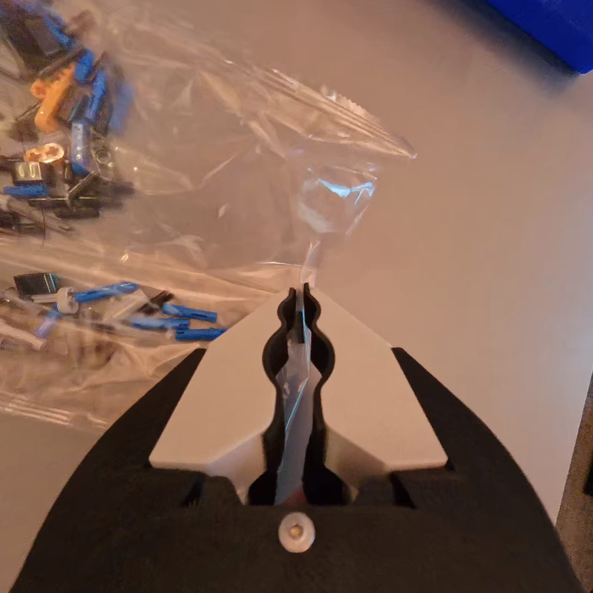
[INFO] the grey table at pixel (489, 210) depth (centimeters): 19
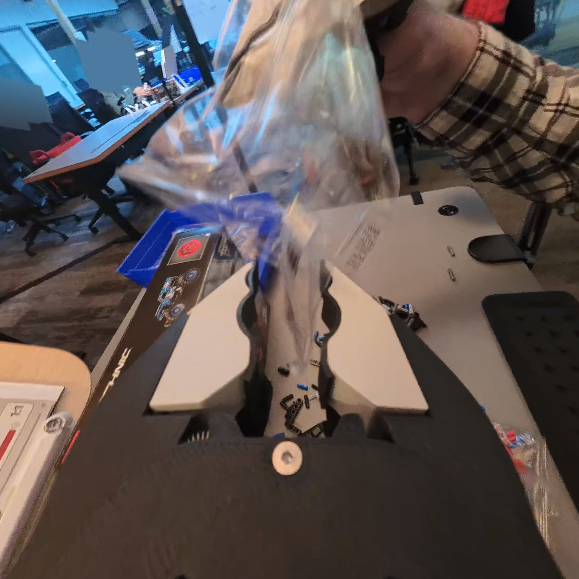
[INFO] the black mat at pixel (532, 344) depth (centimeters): 29
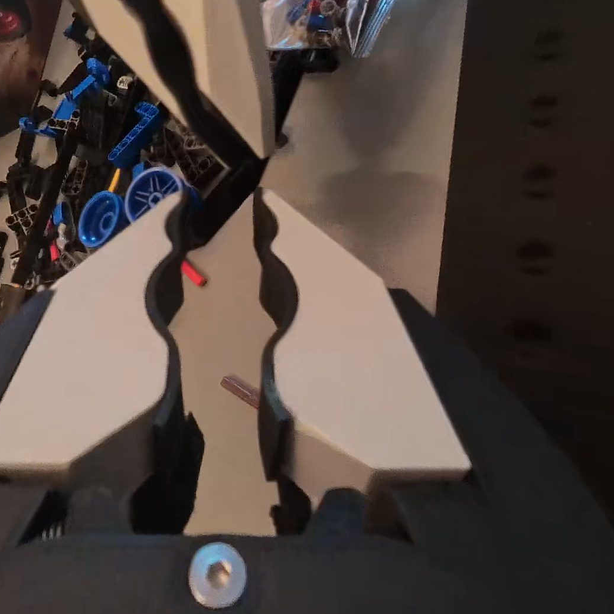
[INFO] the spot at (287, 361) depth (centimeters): 8
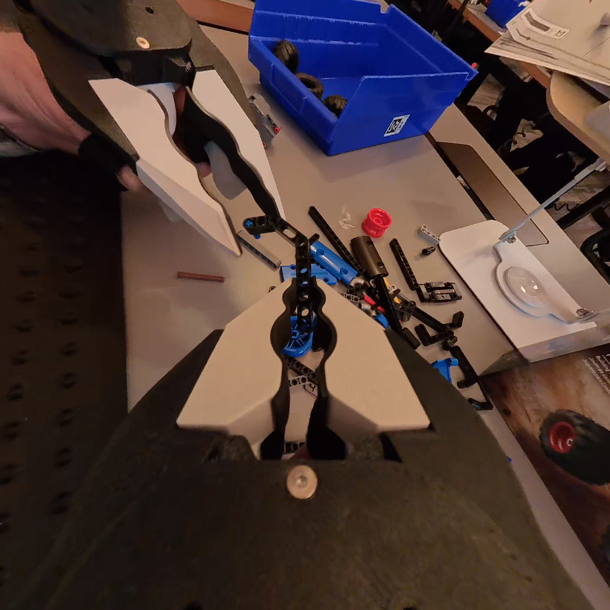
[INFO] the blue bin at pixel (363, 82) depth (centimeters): 29
